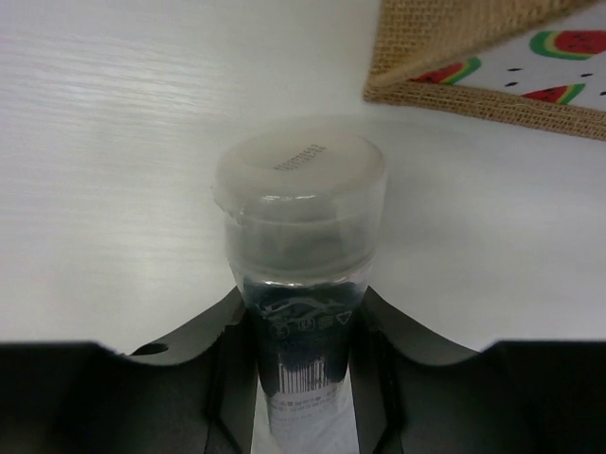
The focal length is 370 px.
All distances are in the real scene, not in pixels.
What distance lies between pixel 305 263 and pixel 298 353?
0.029 meters

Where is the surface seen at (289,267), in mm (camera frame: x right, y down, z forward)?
(-5, 10, 102)

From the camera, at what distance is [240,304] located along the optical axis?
10.7cm

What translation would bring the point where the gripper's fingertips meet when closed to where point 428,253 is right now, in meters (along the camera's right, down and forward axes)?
(0.060, -0.009, 0.028)

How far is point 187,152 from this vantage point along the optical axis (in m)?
0.141

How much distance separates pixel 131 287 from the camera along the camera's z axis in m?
0.159

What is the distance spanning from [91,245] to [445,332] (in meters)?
0.177

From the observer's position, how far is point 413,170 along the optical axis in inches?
6.26

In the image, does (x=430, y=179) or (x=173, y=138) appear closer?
(x=173, y=138)

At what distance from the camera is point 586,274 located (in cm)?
20.0

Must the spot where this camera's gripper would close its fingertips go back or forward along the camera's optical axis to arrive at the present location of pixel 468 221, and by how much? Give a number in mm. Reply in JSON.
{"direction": "forward", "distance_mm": 25}

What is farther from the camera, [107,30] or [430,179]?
[430,179]

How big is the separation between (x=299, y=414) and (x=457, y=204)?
112mm

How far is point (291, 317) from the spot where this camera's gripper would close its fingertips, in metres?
0.045

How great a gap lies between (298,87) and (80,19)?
0.244 feet

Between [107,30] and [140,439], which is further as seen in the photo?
[107,30]

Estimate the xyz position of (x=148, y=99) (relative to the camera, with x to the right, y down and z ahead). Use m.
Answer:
(-0.057, -0.047, 0.131)

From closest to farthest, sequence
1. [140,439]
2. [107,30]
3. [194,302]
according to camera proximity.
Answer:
1. [140,439]
2. [107,30]
3. [194,302]

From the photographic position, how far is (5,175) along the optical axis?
134 millimetres

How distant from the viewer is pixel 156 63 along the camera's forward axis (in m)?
0.127

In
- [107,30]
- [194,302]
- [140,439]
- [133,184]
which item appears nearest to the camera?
[140,439]

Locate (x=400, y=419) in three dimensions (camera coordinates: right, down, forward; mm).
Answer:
(16, 31, 61)

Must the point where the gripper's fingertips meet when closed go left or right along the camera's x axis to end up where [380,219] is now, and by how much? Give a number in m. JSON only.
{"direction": "right", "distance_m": 0.034}

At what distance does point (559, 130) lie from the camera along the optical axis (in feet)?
0.523

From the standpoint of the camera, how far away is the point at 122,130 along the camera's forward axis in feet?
0.440

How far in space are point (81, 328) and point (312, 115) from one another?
137 mm

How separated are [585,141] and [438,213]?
7.4cm
